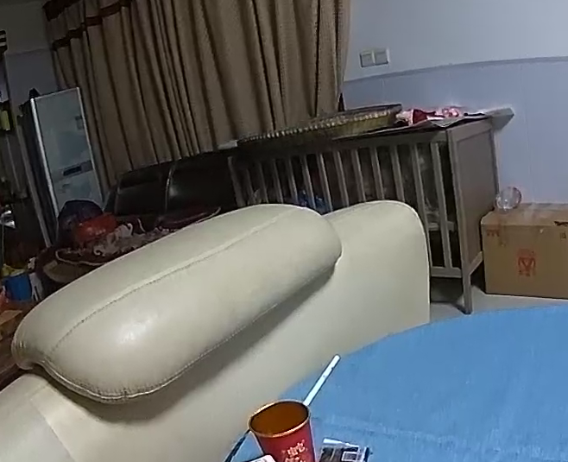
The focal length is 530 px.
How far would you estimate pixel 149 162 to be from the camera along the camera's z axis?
4.013 metres

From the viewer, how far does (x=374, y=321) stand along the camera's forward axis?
966mm

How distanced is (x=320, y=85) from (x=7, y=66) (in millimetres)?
2802

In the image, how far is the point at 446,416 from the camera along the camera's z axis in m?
0.616

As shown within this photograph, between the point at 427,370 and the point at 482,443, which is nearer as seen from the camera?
the point at 482,443

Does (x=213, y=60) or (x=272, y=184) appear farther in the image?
(x=213, y=60)

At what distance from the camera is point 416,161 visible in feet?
7.321

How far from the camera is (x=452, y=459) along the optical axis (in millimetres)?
531

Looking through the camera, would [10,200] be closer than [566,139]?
No

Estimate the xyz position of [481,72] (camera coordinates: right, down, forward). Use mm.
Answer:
(985, -876, 2584)

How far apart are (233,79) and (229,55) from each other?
0.161 meters

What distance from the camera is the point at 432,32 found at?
268.4 cm

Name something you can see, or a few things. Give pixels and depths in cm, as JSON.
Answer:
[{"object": "red cup", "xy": [280, 433], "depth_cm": 52.6}]

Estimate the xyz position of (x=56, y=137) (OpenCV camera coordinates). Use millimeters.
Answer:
(-1856, -828, 4034)

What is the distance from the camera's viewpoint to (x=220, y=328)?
64.4 centimetres

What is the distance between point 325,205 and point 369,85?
871 millimetres

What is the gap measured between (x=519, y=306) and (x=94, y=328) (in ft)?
6.996

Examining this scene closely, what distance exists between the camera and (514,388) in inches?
25.07
